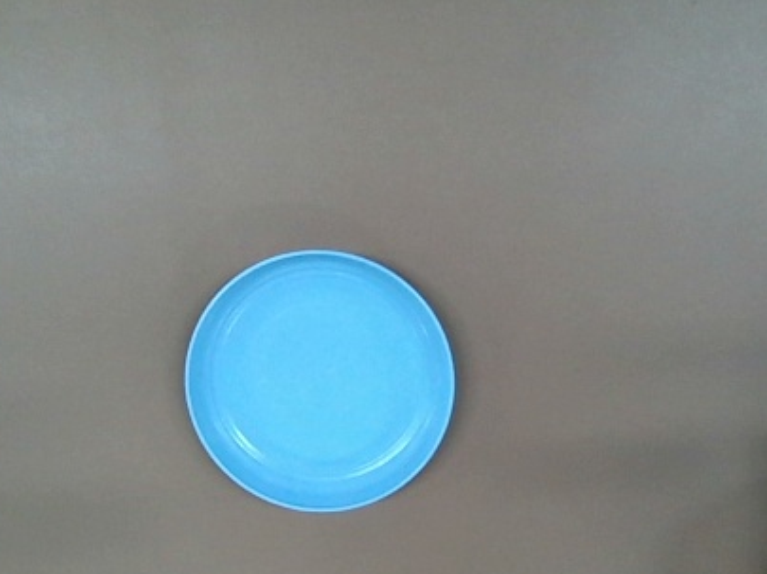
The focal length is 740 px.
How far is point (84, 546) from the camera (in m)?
0.597
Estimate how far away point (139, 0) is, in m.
0.509
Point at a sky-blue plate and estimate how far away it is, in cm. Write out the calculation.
Position in the image: (322, 381)
Opposite edges: (184, 381), (455, 381)
Span in the image = 455 − 184 = 271 px
Actual span ≈ 20.2 cm
Depth = focal length × actual span ÷ span in the image = 740 × 20.2 ÷ 271 = 55.2 cm
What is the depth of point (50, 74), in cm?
52.0
